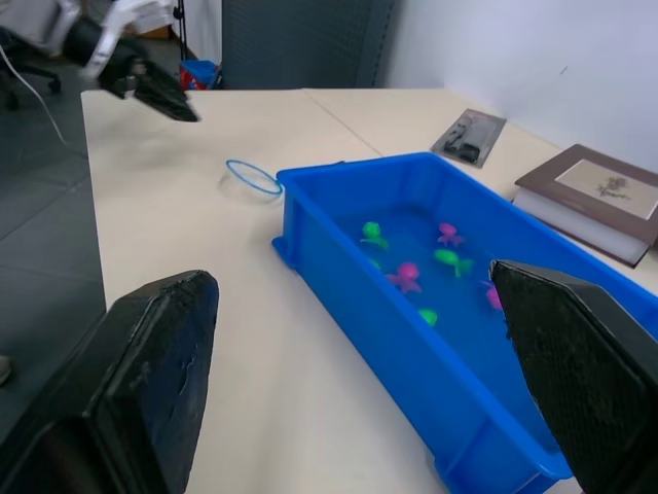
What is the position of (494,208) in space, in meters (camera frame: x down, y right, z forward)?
(-0.036, 0.165, 0.402)

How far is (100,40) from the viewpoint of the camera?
1.291 feet

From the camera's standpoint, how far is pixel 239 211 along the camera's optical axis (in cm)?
43.5

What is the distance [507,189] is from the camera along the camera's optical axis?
1.939ft

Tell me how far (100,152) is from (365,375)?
16.61 inches

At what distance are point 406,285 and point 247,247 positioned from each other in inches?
6.14

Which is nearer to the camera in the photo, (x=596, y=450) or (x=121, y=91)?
(x=596, y=450)

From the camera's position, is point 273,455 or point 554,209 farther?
point 554,209

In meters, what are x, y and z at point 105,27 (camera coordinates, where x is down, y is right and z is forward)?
(-0.216, -0.224, 0.396)

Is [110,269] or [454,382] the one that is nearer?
[454,382]

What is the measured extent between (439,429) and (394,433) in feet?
0.121

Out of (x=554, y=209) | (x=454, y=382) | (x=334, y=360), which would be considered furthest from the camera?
(x=554, y=209)

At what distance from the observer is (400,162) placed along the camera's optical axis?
1.353ft

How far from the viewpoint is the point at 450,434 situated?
0.770 feet

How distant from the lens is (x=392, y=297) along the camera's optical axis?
25.2 cm

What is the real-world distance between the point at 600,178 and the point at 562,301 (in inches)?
25.90

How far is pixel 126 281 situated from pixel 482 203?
1.123 ft

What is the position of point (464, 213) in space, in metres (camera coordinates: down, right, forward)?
(-0.033, 0.143, 0.428)

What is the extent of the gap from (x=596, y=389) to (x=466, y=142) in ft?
2.194

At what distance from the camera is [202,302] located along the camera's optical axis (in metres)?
0.083

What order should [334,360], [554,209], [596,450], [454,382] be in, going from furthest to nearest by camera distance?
1. [554,209]
2. [334,360]
3. [454,382]
4. [596,450]

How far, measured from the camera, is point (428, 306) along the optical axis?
349 millimetres

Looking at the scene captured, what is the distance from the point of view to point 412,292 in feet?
1.175
